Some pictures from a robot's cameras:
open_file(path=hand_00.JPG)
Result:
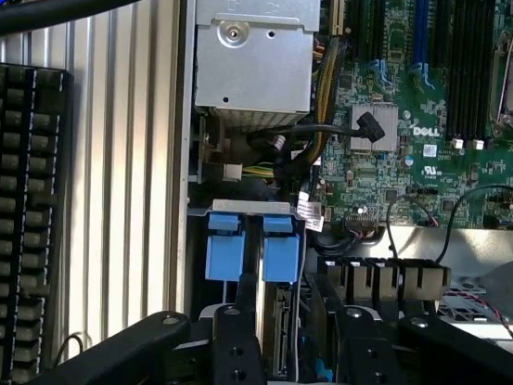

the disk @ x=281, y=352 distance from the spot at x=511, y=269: 8 in
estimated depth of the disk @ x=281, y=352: 9 in
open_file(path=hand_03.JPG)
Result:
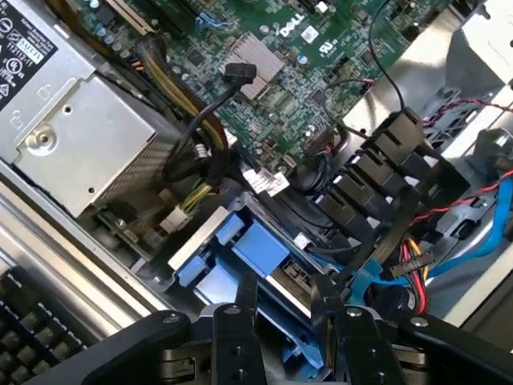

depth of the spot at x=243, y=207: 8 in
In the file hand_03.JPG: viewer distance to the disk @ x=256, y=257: 8 in
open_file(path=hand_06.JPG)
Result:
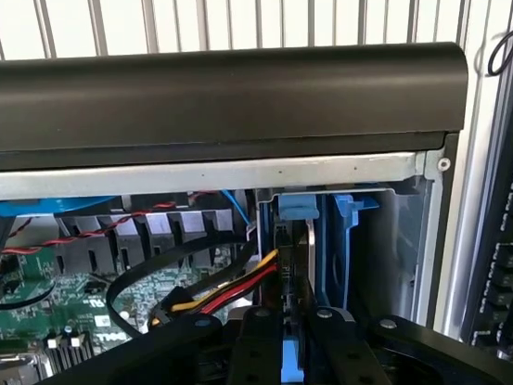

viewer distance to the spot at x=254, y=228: 8 in
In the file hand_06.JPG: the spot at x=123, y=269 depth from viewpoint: 9 in
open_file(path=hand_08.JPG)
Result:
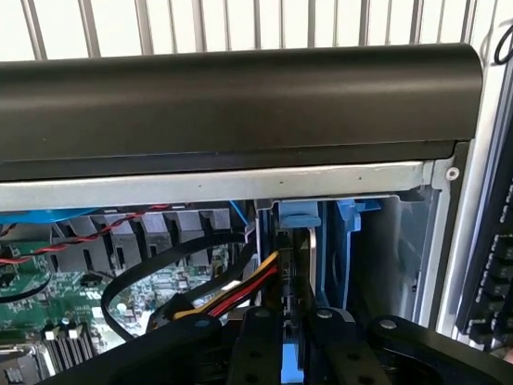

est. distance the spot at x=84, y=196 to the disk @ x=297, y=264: 4 in
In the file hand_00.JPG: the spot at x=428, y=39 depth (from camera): 13 in
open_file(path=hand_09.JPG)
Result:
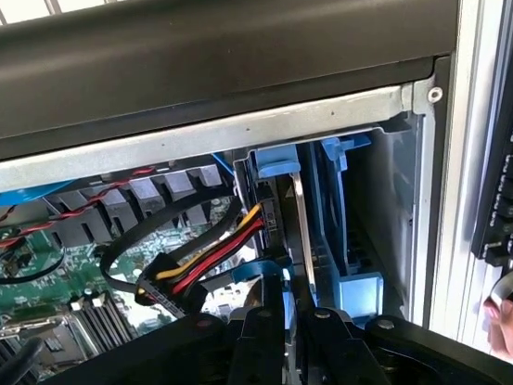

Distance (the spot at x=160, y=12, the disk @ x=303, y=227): 4 in
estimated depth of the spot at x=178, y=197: 9 in
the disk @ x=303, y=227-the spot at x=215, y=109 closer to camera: the spot at x=215, y=109
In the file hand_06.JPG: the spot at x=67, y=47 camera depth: 11 in
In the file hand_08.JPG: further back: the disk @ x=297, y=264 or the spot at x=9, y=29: the spot at x=9, y=29
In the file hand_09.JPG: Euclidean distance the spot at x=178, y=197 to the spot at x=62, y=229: 3 in
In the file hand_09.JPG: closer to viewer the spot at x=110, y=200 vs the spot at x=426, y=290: the spot at x=426, y=290
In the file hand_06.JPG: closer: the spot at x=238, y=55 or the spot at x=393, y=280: the spot at x=238, y=55
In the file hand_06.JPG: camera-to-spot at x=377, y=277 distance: 9 in
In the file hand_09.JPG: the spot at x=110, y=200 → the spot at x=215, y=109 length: 5 in
